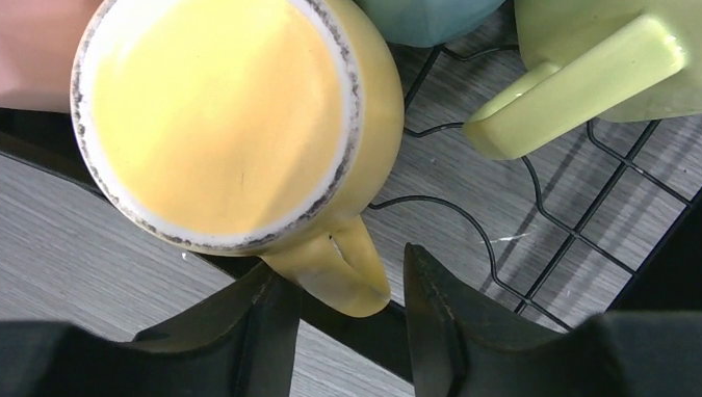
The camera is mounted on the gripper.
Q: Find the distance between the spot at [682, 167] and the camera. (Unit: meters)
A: 0.201 meters.
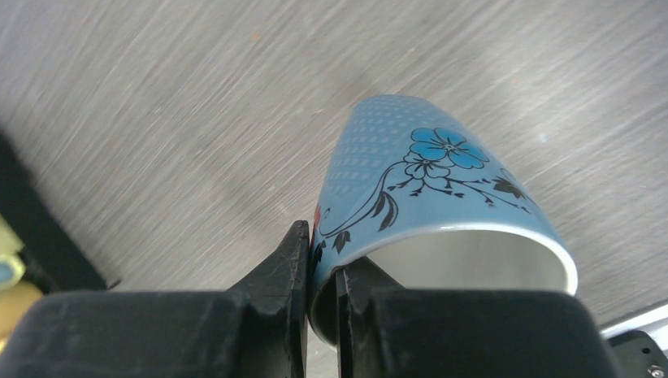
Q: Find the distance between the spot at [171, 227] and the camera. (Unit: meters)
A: 0.417 meters.
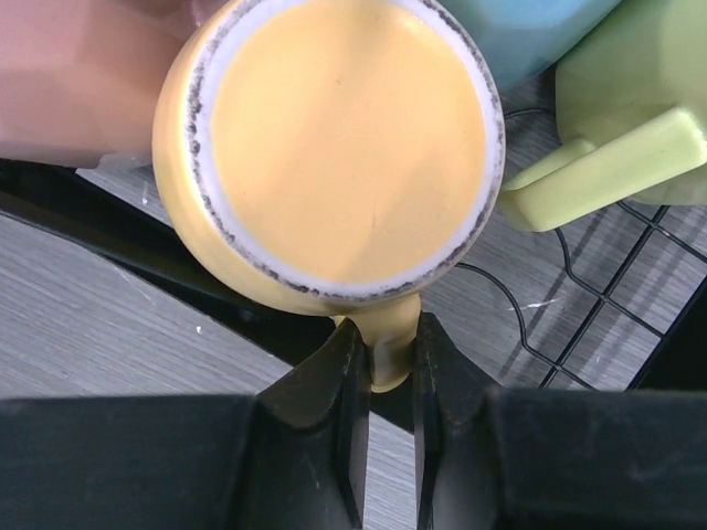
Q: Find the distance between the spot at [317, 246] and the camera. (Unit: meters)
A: 0.090 meters.
